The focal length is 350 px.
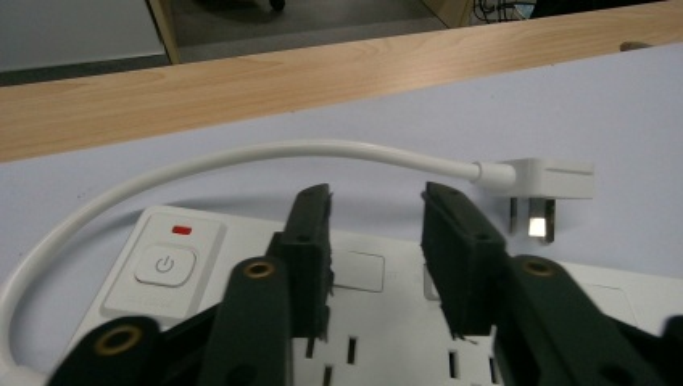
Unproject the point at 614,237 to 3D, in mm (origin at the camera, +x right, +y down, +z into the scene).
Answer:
(135, 22, 172)

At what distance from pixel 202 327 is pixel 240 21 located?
1.71 meters

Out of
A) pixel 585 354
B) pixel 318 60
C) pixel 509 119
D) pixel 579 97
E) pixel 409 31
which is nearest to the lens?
pixel 585 354

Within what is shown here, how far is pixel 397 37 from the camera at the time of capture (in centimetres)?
31.2

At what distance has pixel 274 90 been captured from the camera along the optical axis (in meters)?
0.26

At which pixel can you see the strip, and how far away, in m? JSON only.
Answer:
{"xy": [161, 266], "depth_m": 0.116}

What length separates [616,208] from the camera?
184 millimetres

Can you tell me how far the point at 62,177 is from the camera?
16.7 cm

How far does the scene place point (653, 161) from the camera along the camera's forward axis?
0.683 feet

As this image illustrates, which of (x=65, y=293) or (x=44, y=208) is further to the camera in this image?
(x=44, y=208)

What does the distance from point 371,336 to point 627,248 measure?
0.14 metres

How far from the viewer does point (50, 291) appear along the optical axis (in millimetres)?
135

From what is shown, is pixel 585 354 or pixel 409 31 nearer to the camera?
pixel 585 354

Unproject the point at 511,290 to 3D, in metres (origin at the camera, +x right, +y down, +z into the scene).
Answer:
(0.033, 0.019, 0.068)

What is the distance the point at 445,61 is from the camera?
0.30 metres

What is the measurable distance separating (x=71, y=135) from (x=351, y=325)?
0.21 meters

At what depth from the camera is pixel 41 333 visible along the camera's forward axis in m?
0.13

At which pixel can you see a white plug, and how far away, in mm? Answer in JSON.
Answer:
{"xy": [546, 177], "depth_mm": 144}

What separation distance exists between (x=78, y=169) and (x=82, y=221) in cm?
4.8
